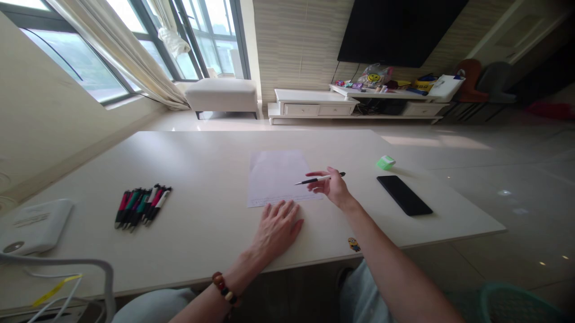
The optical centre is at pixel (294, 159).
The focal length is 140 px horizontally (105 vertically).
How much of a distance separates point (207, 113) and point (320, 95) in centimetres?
140.0

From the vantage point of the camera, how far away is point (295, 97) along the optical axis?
5.102 ft

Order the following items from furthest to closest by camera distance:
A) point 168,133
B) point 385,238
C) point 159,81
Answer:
point 168,133
point 159,81
point 385,238

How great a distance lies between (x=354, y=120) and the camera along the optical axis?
181.3 cm

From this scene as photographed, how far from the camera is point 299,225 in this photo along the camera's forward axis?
33.2cm

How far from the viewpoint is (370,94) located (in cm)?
160.6

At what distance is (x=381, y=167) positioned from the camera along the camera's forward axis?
543 millimetres

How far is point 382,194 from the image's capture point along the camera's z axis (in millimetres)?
428

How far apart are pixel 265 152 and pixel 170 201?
1123 millimetres

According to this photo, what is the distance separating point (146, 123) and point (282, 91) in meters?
1.567

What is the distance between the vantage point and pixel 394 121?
6.304 feet

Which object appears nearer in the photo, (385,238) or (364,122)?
(385,238)

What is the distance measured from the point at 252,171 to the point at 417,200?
0.518 metres

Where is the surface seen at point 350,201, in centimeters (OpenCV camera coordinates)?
(11.8, 11.9, 30.1)

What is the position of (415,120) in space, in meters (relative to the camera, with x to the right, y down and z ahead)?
(1.662, -0.702, 1.963)

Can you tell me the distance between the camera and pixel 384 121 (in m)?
1.867

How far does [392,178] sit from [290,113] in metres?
1.321

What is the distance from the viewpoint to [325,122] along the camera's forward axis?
1770 mm

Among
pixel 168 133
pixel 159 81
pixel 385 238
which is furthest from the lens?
pixel 168 133

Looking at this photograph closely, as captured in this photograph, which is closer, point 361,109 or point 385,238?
point 385,238

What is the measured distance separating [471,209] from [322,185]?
0.433 metres

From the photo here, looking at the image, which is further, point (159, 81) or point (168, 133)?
point (168, 133)

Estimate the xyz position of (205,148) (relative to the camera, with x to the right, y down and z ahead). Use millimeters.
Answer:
(-1153, -186, 1833)
